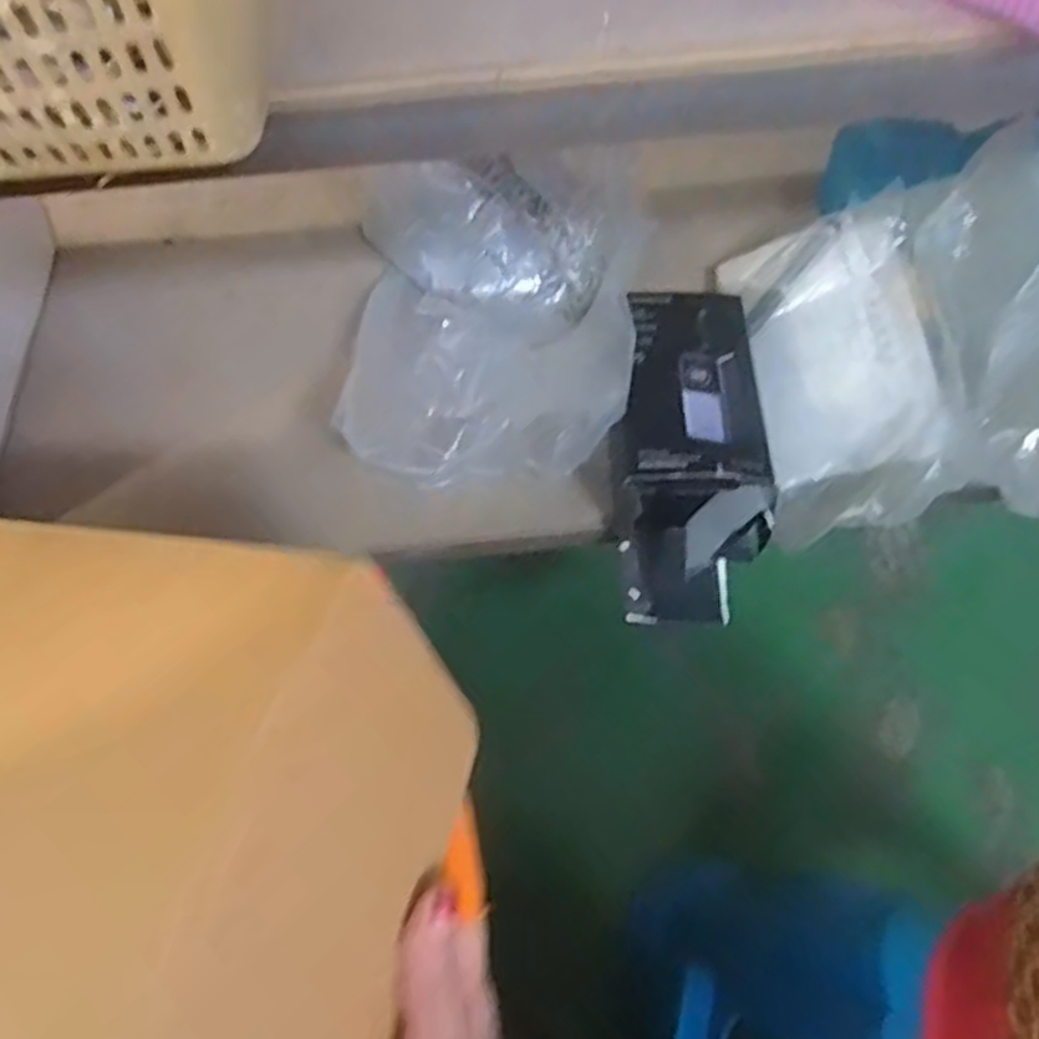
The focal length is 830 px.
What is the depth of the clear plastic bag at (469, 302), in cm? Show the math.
Edge pixels: (494, 158), (494, 475)
Actual span ≈ 26.5 cm
Span in the image = 475 − 158 = 317 px
Depth = focal length × actual span / span in the image = 830 × 26.5 / 317 = 69.4 cm
